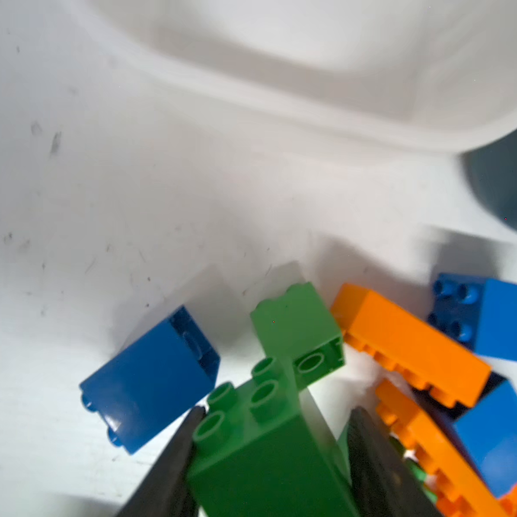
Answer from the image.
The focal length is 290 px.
[request] Rotating the picture 90 degrees counterclockwise, which would sit farther right, the long orange lego @ 409,348 or the orange brick @ 467,499?
[reply] the orange brick
[request] Would turning the camera left reduce the error in centring the orange brick @ 467,499?
[reply] no
[request] Scanning the image like a line of Arabic text, which would you come to first, the dark green brick @ 297,328 or the orange brick @ 467,499?
[reply] the orange brick
[request] Suppose the dark green brick @ 297,328 gets carried past the long orange lego @ 409,348 to its far side. Would it go right or left across the image?
[reply] right
[request] Discarding the one that sits higher in the picture, which of the orange brick @ 467,499 or the dark green brick @ 297,328 is kept?
[reply] the orange brick
